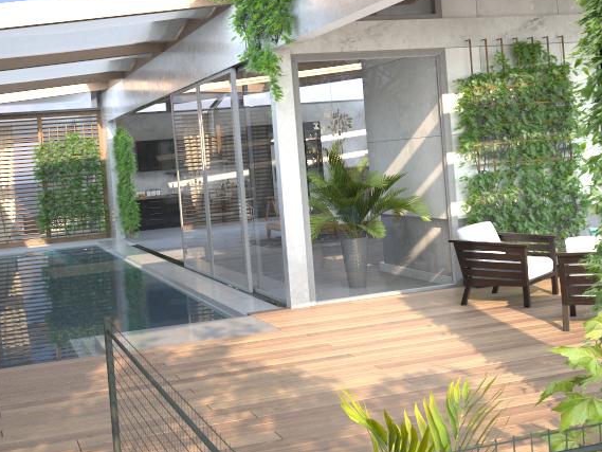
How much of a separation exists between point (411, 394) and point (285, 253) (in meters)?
3.93

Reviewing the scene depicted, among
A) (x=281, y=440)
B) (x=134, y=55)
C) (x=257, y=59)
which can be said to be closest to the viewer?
(x=281, y=440)

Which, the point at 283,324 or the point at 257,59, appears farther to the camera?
the point at 257,59

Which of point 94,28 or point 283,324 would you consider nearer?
point 283,324

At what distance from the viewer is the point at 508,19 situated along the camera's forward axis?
10.6 metres

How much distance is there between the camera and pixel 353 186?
10.1 m

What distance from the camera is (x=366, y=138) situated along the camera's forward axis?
33.2 ft

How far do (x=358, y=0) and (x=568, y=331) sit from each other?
316 cm

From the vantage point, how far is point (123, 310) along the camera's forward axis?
11196 millimetres

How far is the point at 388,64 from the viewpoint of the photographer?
10163mm

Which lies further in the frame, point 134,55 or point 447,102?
point 134,55

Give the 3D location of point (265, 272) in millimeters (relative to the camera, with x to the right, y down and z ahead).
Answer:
(-420, 539, 10979)

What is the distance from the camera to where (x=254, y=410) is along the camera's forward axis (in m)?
6.04

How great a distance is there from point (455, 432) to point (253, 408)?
3813mm

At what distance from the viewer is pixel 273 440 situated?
211 inches

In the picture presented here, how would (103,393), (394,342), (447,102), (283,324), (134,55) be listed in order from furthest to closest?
1. (134,55)
2. (447,102)
3. (283,324)
4. (394,342)
5. (103,393)

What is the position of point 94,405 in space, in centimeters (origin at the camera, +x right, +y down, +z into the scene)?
(-140, 122, 644)

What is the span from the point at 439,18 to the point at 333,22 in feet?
8.70

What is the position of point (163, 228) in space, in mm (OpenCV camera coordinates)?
(-3544, 51, 24147)

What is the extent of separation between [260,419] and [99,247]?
1542 cm

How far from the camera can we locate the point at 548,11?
35.4 ft

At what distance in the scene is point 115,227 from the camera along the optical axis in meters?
21.7

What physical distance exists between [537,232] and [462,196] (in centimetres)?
94
